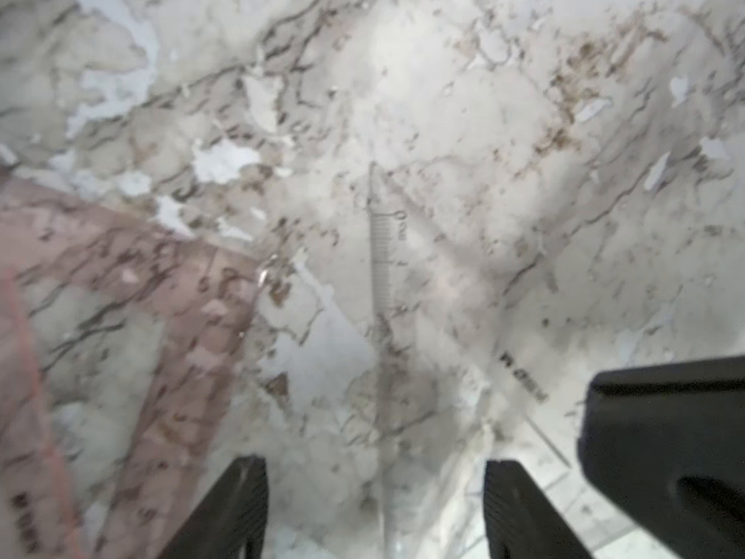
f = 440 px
### How far away is the pink stencil ruler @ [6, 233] from the hand's fingertips, in centimeters? Reply in plain English.
Around 8.7 cm, I'd say.

